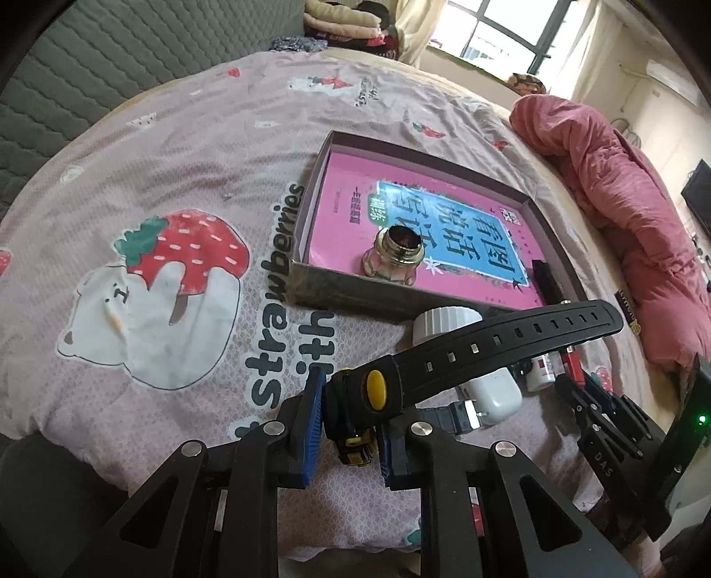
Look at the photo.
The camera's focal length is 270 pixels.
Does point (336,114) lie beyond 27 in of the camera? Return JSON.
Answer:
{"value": false}
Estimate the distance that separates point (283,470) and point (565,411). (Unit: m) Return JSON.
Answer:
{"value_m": 0.256}
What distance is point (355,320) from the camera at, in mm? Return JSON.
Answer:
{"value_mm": 183}
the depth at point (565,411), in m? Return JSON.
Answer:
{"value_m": 0.184}
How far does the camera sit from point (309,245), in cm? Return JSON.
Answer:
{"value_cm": 20.2}
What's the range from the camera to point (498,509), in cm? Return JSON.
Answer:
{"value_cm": 4.7}
